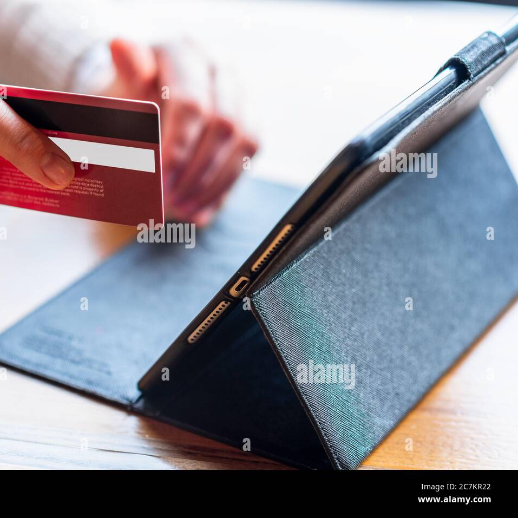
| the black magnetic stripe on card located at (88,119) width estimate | 1.2 centimeters |
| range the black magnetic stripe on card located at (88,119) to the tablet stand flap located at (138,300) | 15.1 centimeters |
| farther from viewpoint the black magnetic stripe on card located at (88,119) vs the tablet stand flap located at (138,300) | The tablet stand flap |
